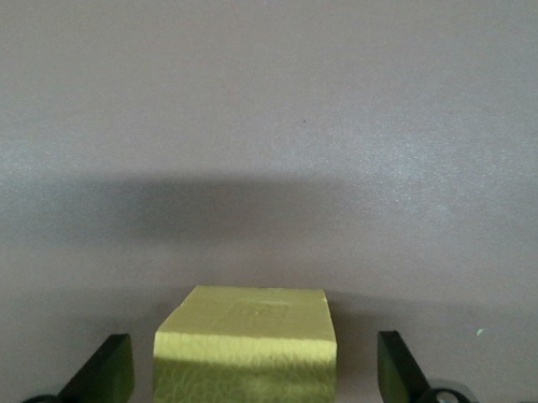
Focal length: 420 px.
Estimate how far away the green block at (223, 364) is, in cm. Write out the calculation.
Actual size ≈ 5.6 cm
Endpoints: (153, 363), (334, 367)
Size in the image = √((334 - 153)² + (367 - 363)²) = 181 px
Distance from the camera = focal length · actual size / size in the image = 420 · 5.6 / 181 = 13.0 cm
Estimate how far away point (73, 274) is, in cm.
19.7
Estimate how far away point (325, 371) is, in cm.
12.7
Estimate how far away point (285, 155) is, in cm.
19.2
